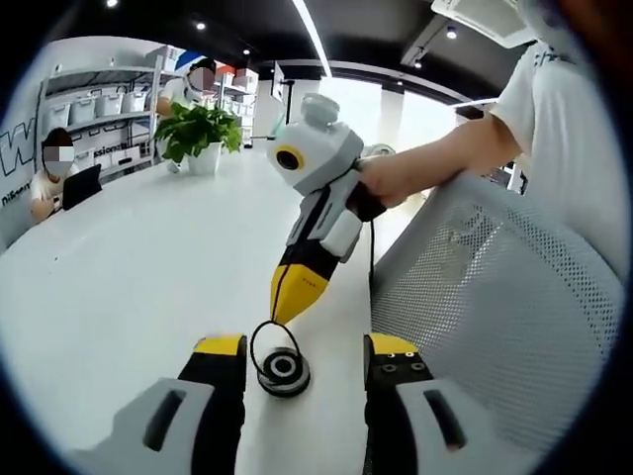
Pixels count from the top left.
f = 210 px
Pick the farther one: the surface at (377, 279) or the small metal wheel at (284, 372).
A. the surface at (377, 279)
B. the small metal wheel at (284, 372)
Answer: A
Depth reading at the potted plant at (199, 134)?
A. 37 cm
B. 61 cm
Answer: B
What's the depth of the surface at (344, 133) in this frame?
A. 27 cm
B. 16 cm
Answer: B
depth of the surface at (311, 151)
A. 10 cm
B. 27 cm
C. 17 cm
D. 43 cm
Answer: C
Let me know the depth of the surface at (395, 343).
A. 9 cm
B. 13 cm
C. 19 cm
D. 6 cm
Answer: A
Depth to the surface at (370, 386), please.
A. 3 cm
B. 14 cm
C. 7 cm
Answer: C
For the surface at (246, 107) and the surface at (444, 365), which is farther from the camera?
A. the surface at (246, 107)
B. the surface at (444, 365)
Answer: A
